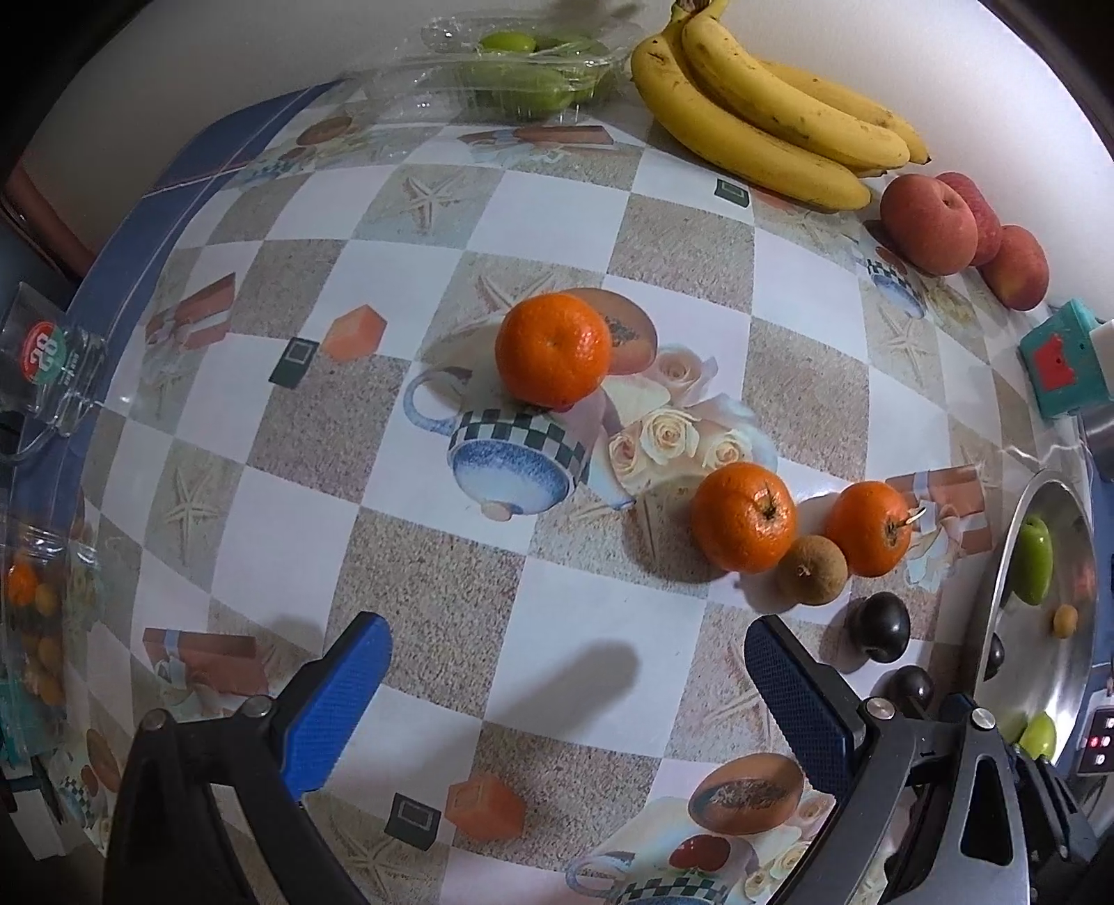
1. Horizontal direction for moving the orange at 555,340 to the small brown fruit at 814,567? (left/right)
[1] left
[2] right
2
2. To get the small brown fruit at 814,567 onto the orange at 555,340, is the required image direction down or up?
[1] down
[2] up
2
3. Hey, quick question: would the orange at 555,340 be too wide for the gripper if the fingers open to 9 centimeters?
[1] Yes
[2] No
2
